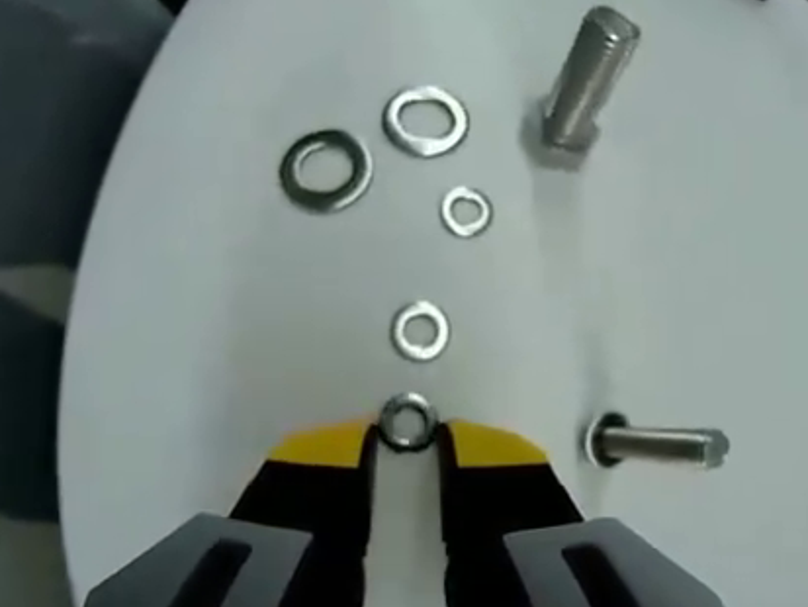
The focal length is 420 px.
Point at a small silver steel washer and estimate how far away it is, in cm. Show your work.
Position in the image: (462, 194)
Edges: (447, 194), (483, 230)
Apparent span = sqrt((483 - 447)^2 + (230 - 194)^2) = 51 px
Physical span: about 1.9 cm
Depth = focal length * physical span / apparent span = 420 * 1.9 / 51 = 15.6 cm
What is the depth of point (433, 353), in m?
0.131
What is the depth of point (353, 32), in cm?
19.0
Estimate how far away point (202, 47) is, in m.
0.192
